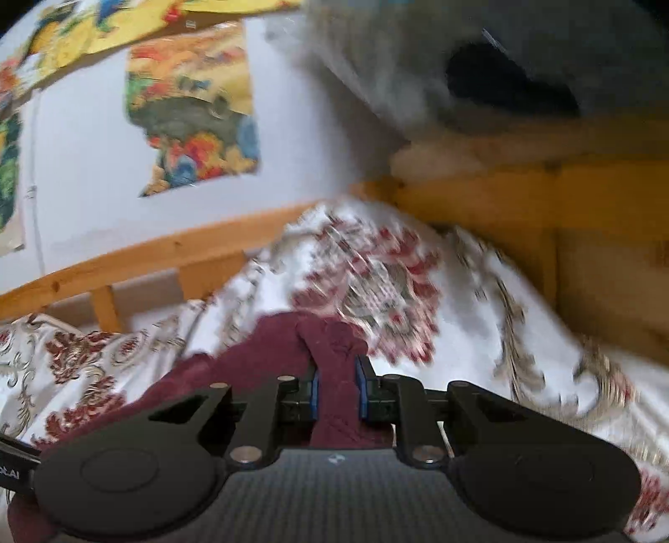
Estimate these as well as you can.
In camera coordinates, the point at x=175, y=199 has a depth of fifty centimetres.
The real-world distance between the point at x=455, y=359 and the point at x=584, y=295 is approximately thirteen centimetres.
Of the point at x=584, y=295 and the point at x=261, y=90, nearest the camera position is the point at x=584, y=295.
